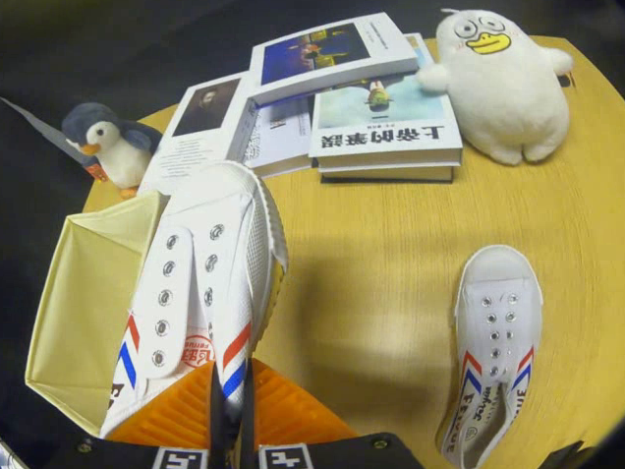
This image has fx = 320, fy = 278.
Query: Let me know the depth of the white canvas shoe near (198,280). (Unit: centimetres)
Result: 13.9 centimetres.
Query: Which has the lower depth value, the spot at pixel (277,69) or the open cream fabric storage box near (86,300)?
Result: The open cream fabric storage box near (86,300).
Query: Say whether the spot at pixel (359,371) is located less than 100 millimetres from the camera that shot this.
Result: No.
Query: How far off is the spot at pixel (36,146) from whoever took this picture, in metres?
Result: 0.782 metres.
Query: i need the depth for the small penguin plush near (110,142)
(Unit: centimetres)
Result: 44.2 centimetres.
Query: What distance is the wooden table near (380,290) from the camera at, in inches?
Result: 13.3 inches.
